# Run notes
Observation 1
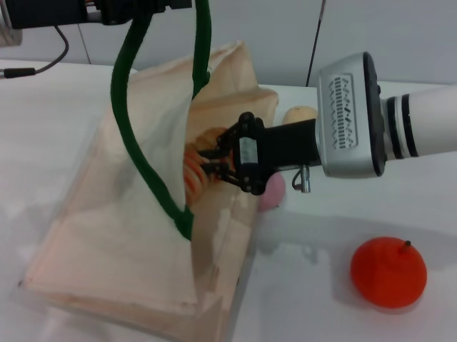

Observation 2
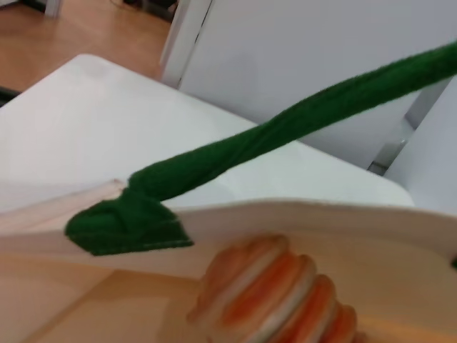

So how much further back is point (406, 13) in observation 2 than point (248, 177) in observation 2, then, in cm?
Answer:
11.0
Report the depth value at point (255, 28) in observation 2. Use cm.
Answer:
66.8
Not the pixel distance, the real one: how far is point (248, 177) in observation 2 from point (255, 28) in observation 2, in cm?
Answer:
25.6
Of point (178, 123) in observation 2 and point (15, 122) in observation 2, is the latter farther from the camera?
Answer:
No.
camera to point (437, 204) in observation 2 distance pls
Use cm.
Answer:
66.8
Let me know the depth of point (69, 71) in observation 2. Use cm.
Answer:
58.9
